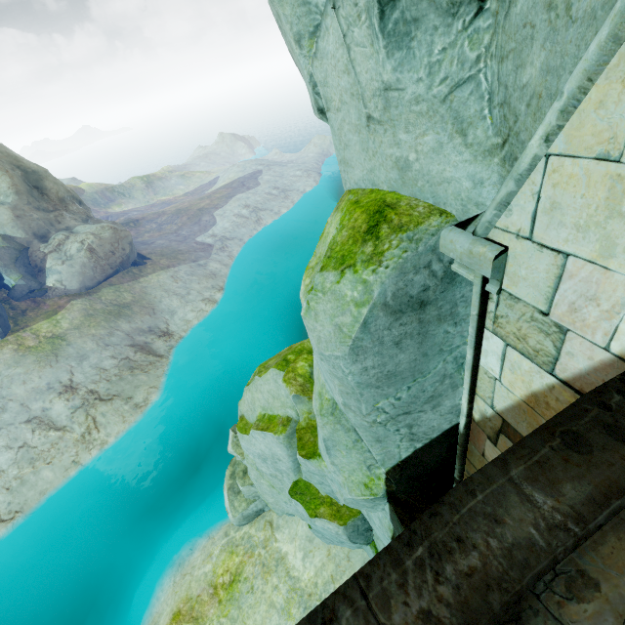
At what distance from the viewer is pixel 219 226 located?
41.8 meters

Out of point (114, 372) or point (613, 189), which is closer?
point (613, 189)

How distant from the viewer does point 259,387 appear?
10531mm

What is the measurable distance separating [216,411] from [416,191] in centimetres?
2440

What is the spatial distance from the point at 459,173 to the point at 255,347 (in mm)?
25059

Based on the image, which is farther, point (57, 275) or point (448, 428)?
point (57, 275)

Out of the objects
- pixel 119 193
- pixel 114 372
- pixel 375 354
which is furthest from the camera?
pixel 119 193

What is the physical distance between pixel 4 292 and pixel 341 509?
30.7 m

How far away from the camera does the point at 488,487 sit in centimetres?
98

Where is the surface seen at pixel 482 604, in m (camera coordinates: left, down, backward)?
(-0.43, 0.74, -0.79)

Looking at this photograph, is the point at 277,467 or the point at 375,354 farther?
the point at 277,467

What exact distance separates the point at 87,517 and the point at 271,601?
14.4 m

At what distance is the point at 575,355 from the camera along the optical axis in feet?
5.56

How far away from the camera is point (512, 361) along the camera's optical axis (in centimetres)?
218

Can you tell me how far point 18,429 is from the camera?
19.9m

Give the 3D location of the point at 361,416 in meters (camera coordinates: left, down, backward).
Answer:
(-0.63, 1.33, -3.98)

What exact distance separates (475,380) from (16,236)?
3581 cm

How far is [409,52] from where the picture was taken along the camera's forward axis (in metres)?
2.21

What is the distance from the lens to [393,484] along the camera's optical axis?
504 cm

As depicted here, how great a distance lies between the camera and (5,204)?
86.4 feet

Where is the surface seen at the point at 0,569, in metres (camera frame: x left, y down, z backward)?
(17.19, 14.18, -17.22)

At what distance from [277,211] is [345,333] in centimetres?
4510

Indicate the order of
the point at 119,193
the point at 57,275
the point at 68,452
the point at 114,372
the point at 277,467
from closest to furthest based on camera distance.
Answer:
the point at 277,467 < the point at 68,452 < the point at 114,372 < the point at 57,275 < the point at 119,193
